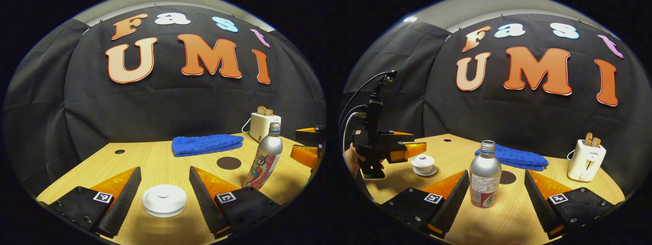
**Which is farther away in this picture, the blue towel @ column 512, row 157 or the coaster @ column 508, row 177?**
blue towel

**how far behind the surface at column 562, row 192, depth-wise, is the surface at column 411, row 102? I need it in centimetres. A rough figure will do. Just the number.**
72

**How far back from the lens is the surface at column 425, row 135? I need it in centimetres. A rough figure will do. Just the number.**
92

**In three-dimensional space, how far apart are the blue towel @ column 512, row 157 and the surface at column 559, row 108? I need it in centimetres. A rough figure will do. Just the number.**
35

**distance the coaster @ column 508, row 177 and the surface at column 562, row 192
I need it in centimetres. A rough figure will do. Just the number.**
33

